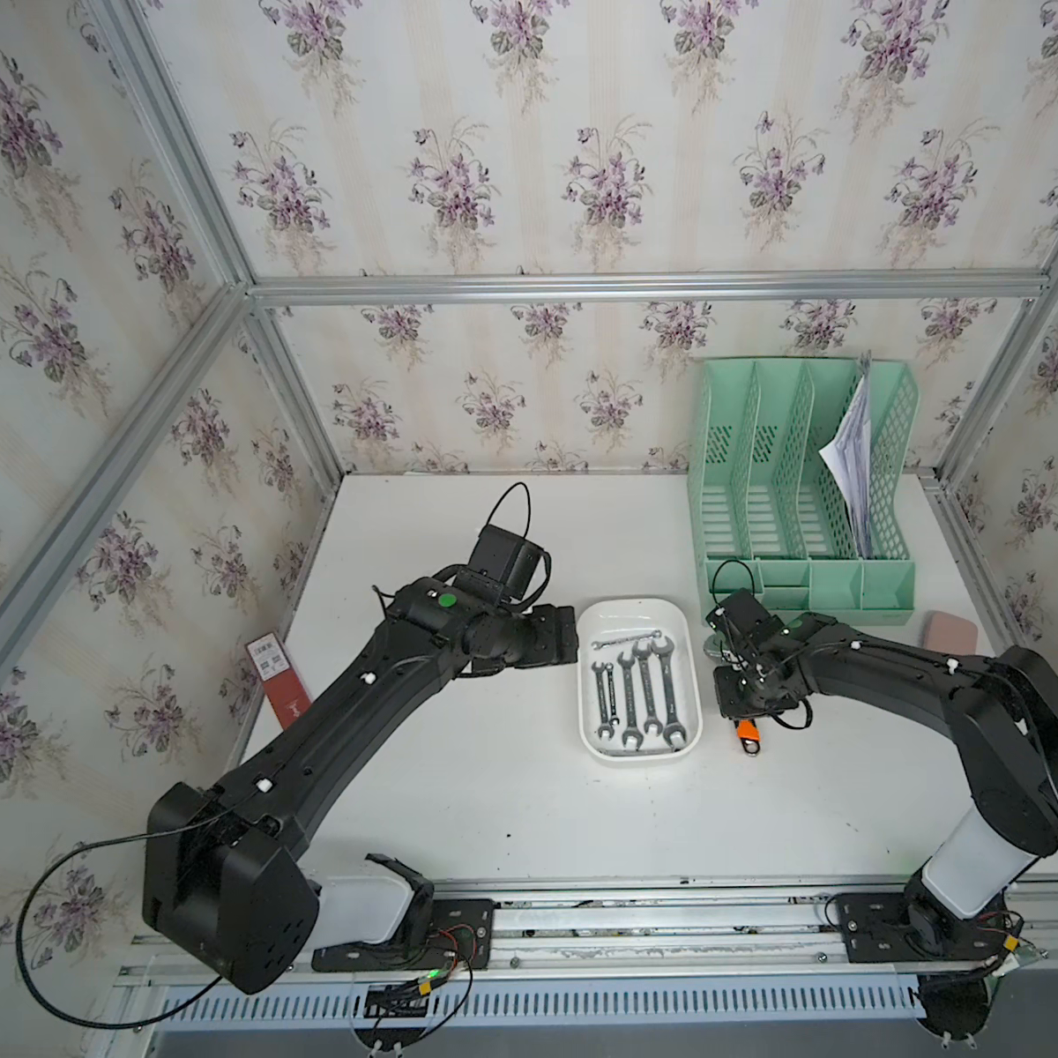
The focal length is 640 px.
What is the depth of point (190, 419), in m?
0.874
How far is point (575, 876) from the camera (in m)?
0.794
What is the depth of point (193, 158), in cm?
81.4
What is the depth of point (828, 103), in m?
0.828
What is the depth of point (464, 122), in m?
0.826
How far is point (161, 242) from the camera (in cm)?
81.0
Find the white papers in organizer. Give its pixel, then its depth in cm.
(848, 447), 88.5 cm
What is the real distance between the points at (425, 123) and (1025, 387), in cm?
99.3
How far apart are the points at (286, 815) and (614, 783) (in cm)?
51.8
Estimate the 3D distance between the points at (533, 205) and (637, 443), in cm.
46.2
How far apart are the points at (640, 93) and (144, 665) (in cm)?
93.7
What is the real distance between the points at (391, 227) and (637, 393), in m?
0.467
